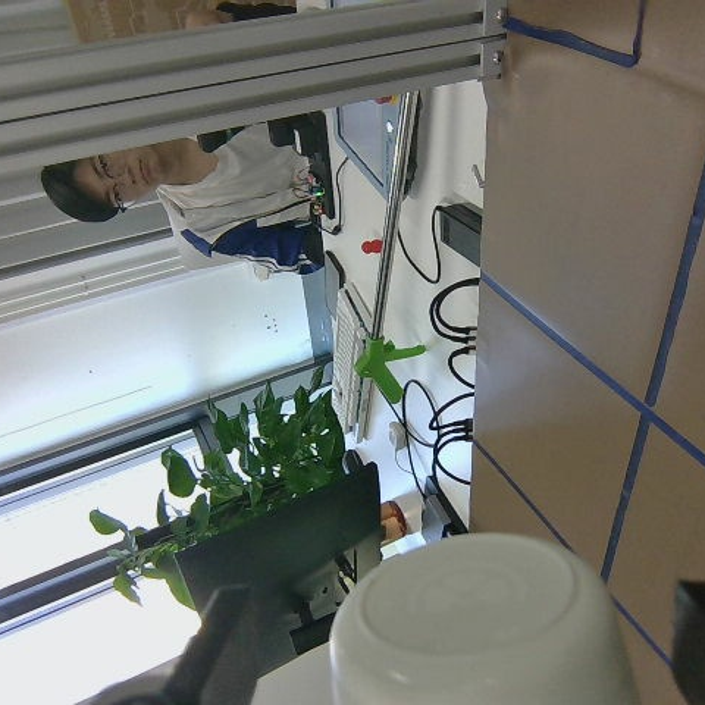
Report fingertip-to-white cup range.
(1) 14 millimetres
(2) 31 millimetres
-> 2
